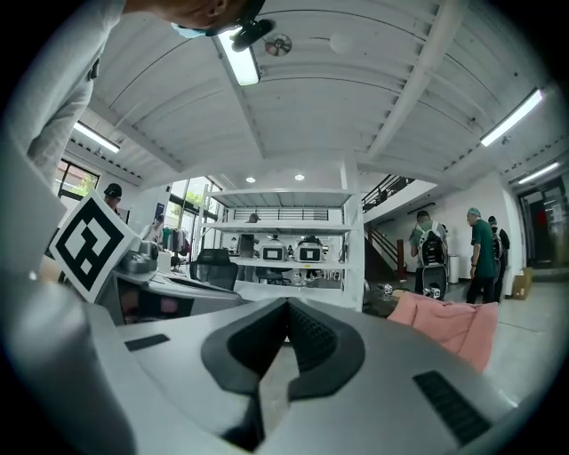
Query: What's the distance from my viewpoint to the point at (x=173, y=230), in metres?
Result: 3.476 metres
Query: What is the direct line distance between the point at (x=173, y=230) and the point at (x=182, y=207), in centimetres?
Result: 110.6 centimetres
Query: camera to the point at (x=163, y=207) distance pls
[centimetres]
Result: 329.4 centimetres
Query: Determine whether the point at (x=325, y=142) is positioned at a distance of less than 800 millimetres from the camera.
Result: Nope
